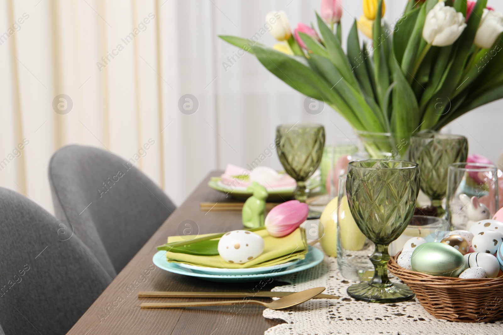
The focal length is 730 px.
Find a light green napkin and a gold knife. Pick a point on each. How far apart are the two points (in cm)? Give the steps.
Light green napkin: at (265, 259), depth: about 87.7 cm
Gold knife: at (225, 295), depth: about 82.4 cm
Difference across the image: about 5.8 cm
Depth difference = 87.7 - 82.4 = 5.3 cm
Distance = sqrt(difference across the image^2 + depth difference^2) = sqrt(5.8^2 + 5.3^2) = 7.9 cm
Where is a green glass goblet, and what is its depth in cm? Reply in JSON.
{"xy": [382, 218], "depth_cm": 79.8}
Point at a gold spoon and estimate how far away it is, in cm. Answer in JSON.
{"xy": [272, 305], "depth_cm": 79.9}
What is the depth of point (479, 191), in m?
0.958
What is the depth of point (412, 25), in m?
1.133
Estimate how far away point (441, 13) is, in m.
1.012
